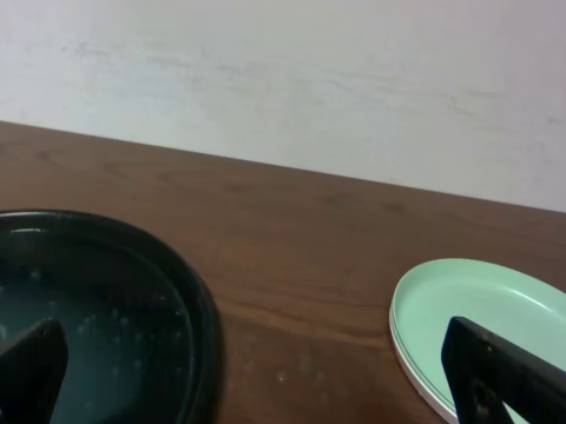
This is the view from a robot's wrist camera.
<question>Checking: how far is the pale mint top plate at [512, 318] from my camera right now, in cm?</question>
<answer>Roughly 35.6 cm from the viewpoint.</answer>
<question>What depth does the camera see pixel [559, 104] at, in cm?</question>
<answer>I'd estimate 52.1 cm.</answer>
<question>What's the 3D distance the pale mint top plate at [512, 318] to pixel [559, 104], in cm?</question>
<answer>Around 32.4 cm.</answer>
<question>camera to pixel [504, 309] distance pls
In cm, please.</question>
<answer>36.3 cm, roughly.</answer>
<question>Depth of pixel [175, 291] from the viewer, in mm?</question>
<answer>About 332 mm.</answer>
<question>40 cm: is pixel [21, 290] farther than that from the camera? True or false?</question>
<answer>false</answer>
